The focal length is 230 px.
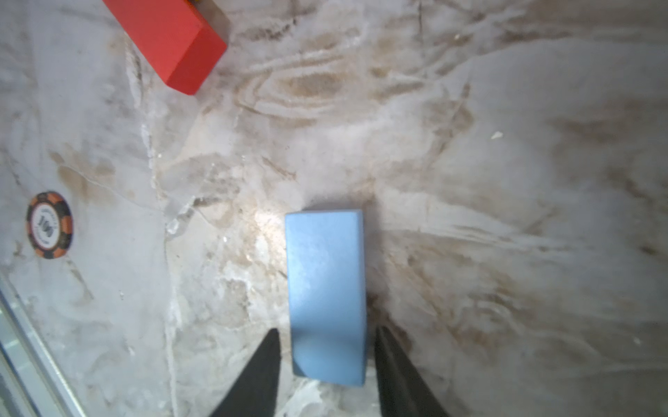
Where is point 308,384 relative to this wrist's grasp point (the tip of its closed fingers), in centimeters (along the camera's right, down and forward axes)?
(-1.0, 2.5, 1.2)

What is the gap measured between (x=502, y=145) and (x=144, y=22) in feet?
0.505

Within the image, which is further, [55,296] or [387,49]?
[55,296]

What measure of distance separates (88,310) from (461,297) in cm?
20.9

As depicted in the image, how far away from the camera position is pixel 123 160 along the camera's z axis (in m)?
0.131

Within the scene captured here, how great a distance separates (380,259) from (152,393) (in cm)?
15.0

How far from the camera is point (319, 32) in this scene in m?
0.098

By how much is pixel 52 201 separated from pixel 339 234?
18.7 centimetres

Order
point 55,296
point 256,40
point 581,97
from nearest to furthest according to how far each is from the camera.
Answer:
point 581,97
point 256,40
point 55,296

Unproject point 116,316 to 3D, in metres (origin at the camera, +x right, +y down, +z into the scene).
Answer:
(-0.126, 0.060, 0.139)

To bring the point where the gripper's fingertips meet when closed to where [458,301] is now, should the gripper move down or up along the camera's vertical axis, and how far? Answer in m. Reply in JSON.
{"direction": "up", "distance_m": 0.017}

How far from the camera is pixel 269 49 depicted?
10.4cm

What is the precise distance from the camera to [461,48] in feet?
0.277

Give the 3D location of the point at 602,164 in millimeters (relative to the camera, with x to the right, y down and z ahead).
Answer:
(88, -13, 75)

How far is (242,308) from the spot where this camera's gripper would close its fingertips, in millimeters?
48

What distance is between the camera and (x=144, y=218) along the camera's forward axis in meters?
0.129

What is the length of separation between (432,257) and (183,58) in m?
0.128

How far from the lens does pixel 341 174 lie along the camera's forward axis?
9.8 centimetres

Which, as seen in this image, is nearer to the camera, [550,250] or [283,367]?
[550,250]

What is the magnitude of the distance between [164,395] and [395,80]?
19.1 centimetres

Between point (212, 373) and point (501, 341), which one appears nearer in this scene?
point (501, 341)

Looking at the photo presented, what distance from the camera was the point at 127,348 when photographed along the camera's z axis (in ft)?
0.451

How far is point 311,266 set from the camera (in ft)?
0.280

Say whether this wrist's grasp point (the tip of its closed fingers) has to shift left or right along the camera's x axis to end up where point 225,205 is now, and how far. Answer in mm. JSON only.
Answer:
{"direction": "left", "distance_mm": 51}

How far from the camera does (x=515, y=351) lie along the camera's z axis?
3.32 inches

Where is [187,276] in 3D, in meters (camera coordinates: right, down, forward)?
(-0.074, 0.034, 0.123)

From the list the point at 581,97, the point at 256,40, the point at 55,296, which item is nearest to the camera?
the point at 581,97
